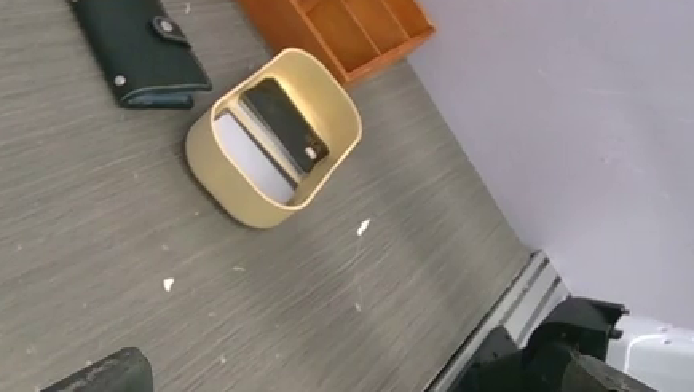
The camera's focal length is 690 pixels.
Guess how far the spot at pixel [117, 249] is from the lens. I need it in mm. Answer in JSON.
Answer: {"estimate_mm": 446}
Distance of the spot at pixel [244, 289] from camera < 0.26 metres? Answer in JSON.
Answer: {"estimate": false}
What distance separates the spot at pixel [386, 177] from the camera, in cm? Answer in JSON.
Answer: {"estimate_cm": 72.1}
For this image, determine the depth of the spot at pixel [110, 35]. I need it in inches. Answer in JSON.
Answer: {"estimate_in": 20.1}
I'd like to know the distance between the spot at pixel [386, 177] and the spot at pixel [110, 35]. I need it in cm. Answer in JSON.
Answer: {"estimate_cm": 31.2}
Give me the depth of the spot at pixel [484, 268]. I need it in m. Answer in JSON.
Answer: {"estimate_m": 0.778}
